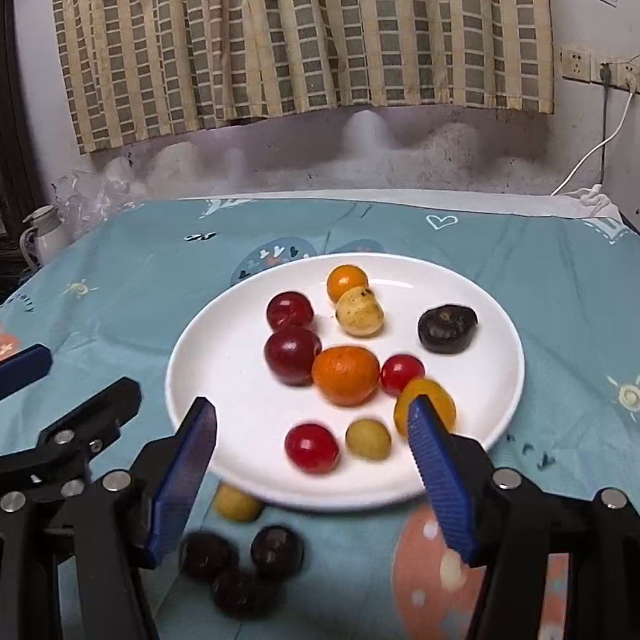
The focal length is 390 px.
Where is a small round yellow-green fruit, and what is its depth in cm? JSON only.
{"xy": [369, 441], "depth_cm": 21.0}
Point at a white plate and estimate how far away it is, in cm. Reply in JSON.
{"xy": [215, 361], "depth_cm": 30.4}
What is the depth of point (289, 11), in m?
0.714
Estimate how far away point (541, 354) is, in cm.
26.4
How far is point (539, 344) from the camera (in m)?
0.273
